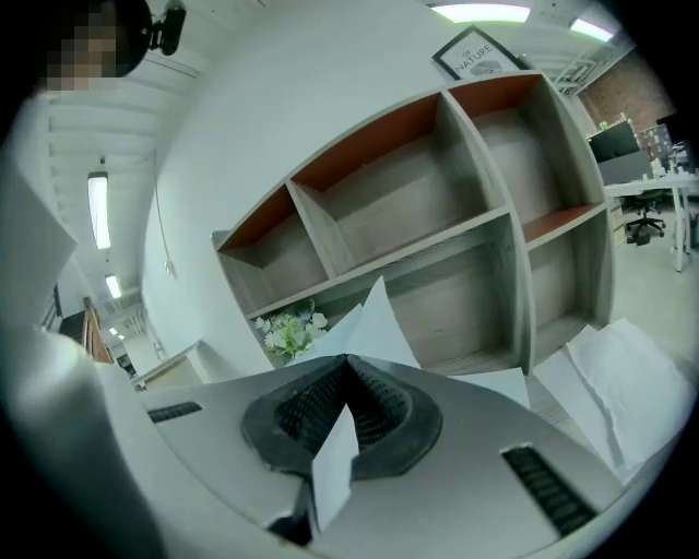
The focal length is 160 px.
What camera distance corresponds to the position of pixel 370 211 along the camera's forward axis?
362 mm

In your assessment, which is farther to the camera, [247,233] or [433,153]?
[247,233]

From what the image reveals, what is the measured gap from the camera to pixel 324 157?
0.253 meters

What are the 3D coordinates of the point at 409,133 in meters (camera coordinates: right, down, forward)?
(0.118, -0.286, 0.258)

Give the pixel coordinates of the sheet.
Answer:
(377, 317)

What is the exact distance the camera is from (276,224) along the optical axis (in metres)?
0.442

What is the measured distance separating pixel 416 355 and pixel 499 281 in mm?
283

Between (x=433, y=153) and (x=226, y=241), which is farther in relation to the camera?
(x=226, y=241)

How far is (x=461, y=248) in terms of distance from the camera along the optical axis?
1.011ft

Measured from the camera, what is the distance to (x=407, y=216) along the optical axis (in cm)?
34.0

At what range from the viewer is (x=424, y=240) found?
226mm

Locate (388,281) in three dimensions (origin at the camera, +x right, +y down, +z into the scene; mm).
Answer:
(92, 12, 389)

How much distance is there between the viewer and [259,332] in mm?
412

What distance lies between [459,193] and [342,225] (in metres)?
0.275

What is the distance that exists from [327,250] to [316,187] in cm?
16.7

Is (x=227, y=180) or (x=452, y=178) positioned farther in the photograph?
(x=227, y=180)

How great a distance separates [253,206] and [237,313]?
1.769 ft

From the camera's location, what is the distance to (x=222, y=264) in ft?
1.277
